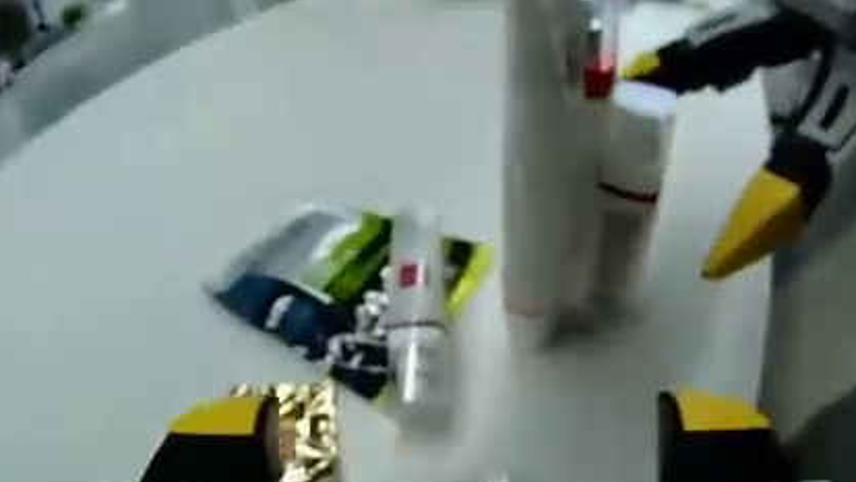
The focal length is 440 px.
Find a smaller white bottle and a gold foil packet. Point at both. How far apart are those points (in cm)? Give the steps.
Smaller white bottle: at (418, 303), depth ≈ 20.7 cm
Gold foil packet: at (309, 406), depth ≈ 19.5 cm
Gap in the image plane ≈ 7.7 cm
Depth gap = 20.7 − 19.5 = 1.2 cm
Total distance = √(gap in the image plane² + depth gap²) = √(7.7² + 1.2²) = 7.8 cm
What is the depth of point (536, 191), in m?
0.149
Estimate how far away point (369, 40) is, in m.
0.653
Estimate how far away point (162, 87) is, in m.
0.633
